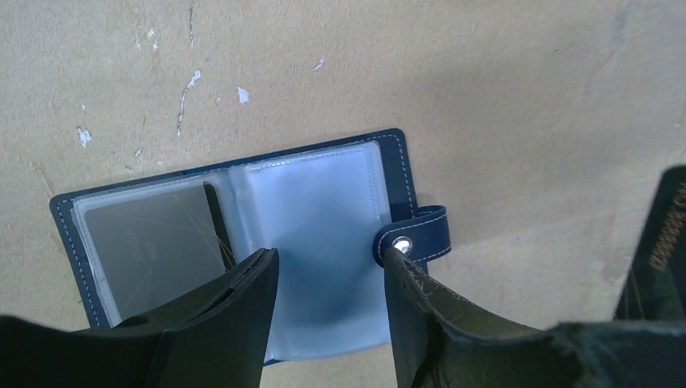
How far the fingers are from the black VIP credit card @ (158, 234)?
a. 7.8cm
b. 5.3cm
a. 7.8cm
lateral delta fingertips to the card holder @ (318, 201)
Left 0.6cm
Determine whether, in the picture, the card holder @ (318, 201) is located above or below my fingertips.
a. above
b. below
a. above
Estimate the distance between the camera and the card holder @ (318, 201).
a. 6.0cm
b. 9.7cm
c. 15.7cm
c. 15.7cm
